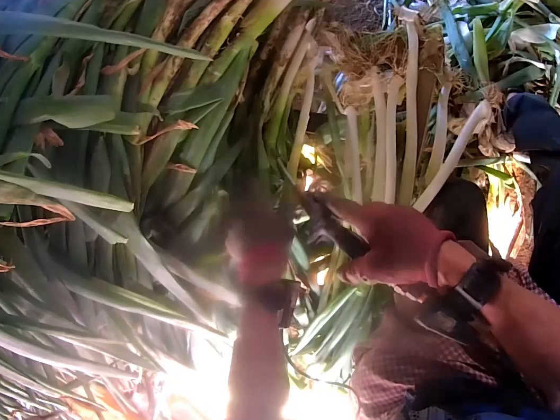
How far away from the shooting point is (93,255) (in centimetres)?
37.4

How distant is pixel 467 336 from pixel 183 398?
1.35 m

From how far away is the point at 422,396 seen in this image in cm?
30.9

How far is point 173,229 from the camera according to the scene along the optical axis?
465mm

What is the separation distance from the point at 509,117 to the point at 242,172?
22.01 inches

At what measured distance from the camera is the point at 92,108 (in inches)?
12.10

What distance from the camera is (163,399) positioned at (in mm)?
1222

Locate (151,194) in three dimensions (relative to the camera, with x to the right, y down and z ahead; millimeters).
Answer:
(-190, -24, 453)

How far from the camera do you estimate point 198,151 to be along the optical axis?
1.449 ft

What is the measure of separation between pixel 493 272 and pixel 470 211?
0.612 ft

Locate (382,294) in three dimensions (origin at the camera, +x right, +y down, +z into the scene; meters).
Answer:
(0.165, 0.138, 0.497)

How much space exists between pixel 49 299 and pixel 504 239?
89.4 cm

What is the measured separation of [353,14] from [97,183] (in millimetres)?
847

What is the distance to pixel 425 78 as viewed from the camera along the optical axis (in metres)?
0.47

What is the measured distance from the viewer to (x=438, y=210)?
42.2 centimetres

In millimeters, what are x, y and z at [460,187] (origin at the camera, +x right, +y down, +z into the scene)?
(256, -34, 409)

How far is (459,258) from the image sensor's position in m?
0.28
